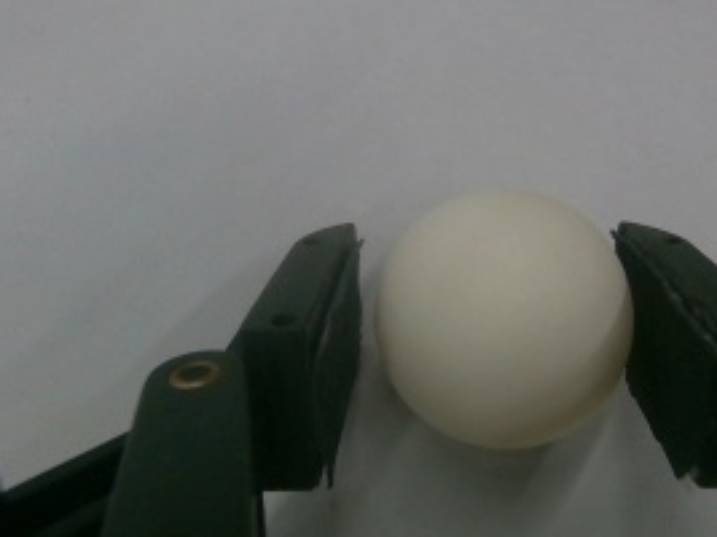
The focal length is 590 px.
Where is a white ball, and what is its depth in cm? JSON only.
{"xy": [506, 318], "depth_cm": 6.9}
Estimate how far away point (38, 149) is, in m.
0.125
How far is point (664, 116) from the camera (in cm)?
14.8
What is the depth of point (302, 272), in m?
0.082
